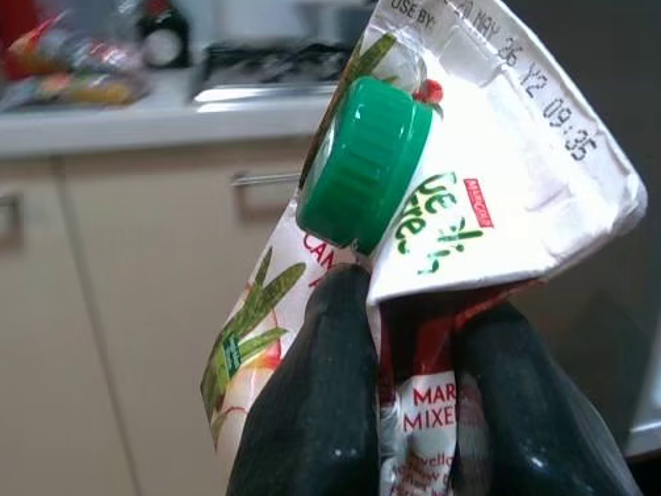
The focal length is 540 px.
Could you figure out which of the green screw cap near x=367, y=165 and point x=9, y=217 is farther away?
Point x=9, y=217.
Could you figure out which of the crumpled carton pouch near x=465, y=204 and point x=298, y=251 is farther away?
Point x=298, y=251.
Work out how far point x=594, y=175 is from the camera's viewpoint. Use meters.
~0.068 meters.
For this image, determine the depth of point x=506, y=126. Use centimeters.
~8.0 centimeters.
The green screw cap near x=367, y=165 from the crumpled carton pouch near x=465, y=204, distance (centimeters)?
~1.6 centimeters.
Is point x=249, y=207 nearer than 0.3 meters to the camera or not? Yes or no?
No.
